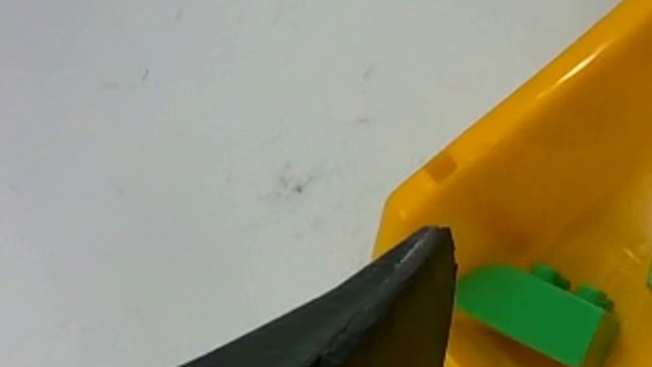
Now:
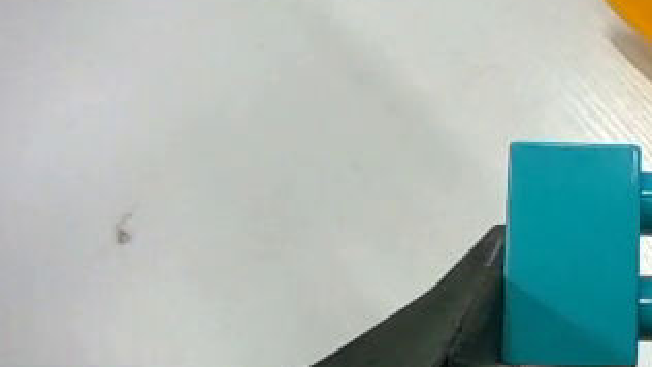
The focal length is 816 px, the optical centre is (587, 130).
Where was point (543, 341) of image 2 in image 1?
moved
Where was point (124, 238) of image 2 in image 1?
out of view
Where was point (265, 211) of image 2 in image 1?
out of view
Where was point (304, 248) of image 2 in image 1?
out of view
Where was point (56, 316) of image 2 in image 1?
out of view
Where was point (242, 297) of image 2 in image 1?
out of view
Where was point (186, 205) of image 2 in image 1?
out of view
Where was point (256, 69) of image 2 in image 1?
out of view
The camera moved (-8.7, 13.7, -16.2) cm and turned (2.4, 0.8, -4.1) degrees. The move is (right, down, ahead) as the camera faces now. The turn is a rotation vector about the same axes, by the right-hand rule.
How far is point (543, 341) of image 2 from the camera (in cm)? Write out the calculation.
Same point in image 1: it moved, so can't triangulate
Depth ≈ 11.3 cm
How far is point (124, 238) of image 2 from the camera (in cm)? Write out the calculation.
Same point in image 1: out of view, so can't triangulate
Depth ≈ 41.8 cm
